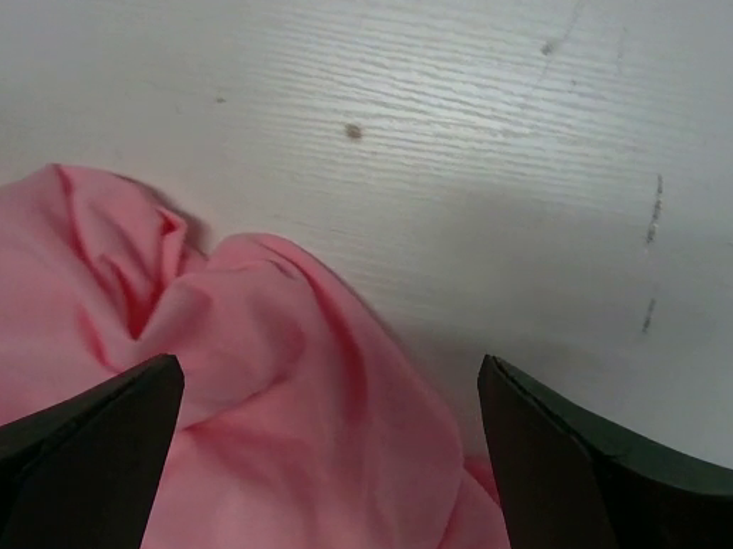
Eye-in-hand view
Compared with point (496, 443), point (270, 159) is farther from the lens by 90 millimetres.
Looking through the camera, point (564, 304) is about 209 millimetres away.
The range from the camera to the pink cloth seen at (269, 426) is 238 millimetres.
